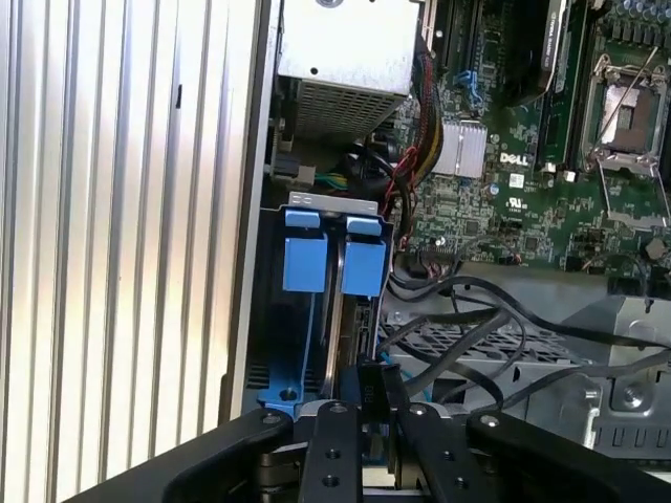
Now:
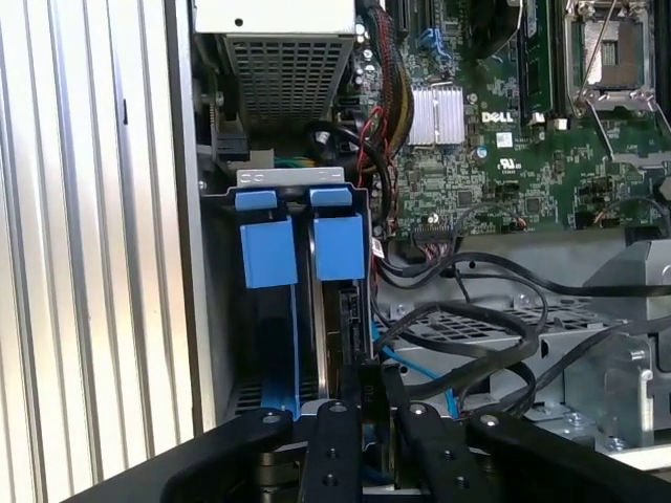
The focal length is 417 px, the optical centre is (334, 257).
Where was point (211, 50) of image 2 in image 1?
[283, 85]
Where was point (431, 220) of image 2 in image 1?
[438, 242]
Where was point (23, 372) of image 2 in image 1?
[54, 318]
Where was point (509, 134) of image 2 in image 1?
[521, 176]
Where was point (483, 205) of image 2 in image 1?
[487, 237]
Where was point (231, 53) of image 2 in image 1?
[300, 90]
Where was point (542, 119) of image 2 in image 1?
[553, 170]
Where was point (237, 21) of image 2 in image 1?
[312, 70]
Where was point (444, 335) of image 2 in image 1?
[432, 348]
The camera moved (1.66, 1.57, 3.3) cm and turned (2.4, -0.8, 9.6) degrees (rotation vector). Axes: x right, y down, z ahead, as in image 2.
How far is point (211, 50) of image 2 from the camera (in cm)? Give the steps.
Match in image 1: (283, 85)
Lens distortion: small
Corrected for the turn = (283, 85) rotated by (-2.4, 0.8, -9.6) degrees = (264, 116)
Disparity in y = 116 - 50 = 66 px
Pixels from centre = 116 - 257 = -141 px
Depth = (focal length * move down - pixels from centre * move ahead) / disparity = (417 * 1.57 - (-141) * 3.3) / 66 = (654.69 - (-465.3)) / 66 = 1119.99 / 66 = 17.0 cm
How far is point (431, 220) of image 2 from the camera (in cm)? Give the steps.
Match in image 1: (438, 242)
Lens distortion: small
Corrected for the turn = (438, 242) rotated by (-2.4, 0.8, -9.6) degrees = (442, 242)
Disparity in y = 242 - 220 = 22 px
Pixels from centre = 242 - 257 = -15 px
Depth = (focal length * move down - pixels from centre * move ahead) / disparity = (417 * 1.57 - (-15) * 3.3) / 22 = (654.69 - (-49.5)) / 22 = 704.19 / 22 = 32.0 cm
